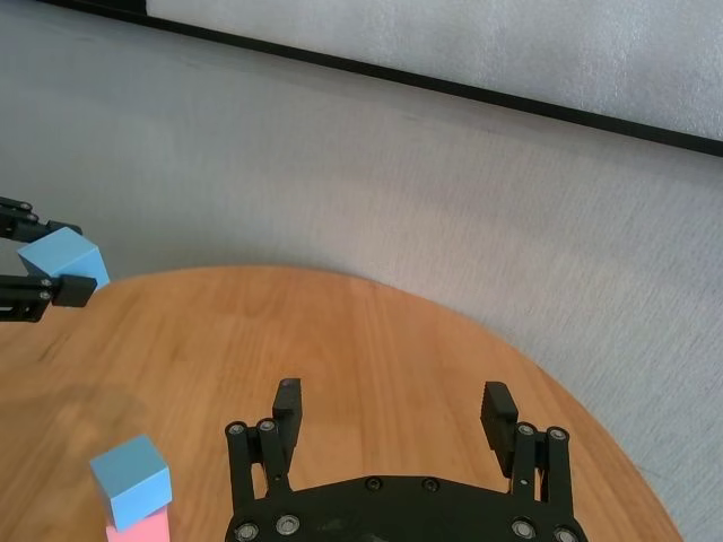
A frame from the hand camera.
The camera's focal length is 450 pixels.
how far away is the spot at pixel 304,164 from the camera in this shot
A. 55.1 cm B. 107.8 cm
A
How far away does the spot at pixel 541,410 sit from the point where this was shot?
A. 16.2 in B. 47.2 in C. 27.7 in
A
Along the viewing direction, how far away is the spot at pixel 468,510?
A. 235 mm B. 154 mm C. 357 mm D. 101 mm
D
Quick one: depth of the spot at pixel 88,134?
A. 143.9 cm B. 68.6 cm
B
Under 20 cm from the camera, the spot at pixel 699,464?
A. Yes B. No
B
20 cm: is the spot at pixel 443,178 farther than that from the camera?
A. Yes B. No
A
